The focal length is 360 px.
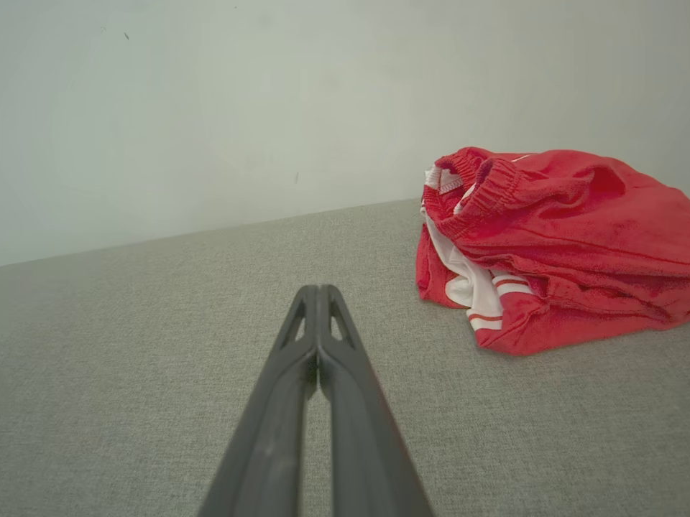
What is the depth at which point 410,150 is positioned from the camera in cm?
53.8

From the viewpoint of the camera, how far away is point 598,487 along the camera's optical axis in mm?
151

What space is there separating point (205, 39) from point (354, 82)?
8.26 inches

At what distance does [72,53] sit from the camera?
46.2 cm

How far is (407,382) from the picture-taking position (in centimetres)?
20.7

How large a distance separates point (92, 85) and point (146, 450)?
53.3cm

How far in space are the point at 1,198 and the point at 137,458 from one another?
0.68 metres

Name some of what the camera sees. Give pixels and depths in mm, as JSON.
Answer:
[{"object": "garment", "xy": [574, 244], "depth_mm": 207}]

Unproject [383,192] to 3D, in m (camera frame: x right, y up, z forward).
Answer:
(0.062, 0.107, 0.576)

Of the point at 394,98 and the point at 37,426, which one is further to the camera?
the point at 394,98

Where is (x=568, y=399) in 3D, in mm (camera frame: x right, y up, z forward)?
(117, -74, 186)

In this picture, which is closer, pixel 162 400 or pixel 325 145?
pixel 162 400

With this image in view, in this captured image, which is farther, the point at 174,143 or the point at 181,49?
the point at 174,143

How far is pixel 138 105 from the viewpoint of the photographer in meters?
0.50

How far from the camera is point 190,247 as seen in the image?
0.40 m

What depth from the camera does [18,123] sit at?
0.52 metres

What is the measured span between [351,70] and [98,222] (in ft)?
1.68

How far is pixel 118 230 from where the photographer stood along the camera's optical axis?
61.9 cm
